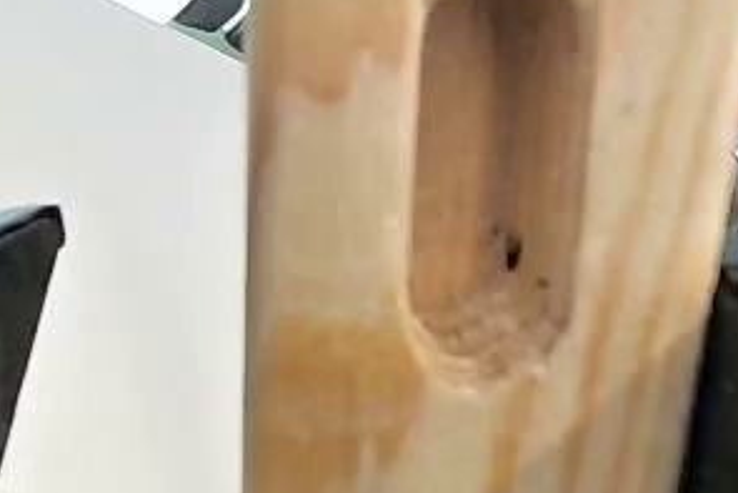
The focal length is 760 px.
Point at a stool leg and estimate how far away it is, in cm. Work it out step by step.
Position in the image: (519, 158)
Edge pixels: (251, 130), (734, 134)
Span in the image = √((734 − 251)² + (134 − 130)²) = 483 px
Real span ≈ 4.2 cm
Distance = focal length × real span / span in the image = 760 × 4.2 / 483 = 6.6 cm
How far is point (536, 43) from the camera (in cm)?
6.7
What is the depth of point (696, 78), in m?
0.065
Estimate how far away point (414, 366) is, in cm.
6.8
